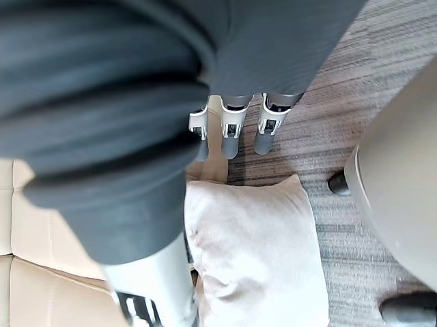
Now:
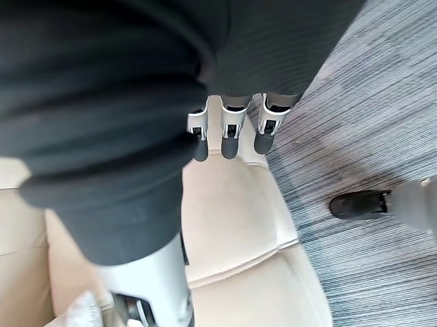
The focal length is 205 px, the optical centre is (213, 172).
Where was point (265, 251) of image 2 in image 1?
hidden
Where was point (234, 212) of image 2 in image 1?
hidden
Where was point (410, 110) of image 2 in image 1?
[355, 106]
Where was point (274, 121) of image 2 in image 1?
on the gripper
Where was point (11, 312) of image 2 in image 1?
out of view
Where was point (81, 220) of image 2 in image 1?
on the gripper
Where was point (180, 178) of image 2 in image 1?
on the gripper
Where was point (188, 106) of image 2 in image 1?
on the gripper
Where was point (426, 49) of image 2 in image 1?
[394, 55]
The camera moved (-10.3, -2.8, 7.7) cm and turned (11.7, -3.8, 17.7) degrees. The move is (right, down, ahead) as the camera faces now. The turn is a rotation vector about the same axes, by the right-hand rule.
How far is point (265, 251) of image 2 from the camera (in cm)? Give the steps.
Match in image 1: hidden, so can't triangulate
Depth ≈ 31.8 cm
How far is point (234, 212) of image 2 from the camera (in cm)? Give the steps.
Match in image 1: hidden, so can't triangulate
Depth ≈ 31.4 cm
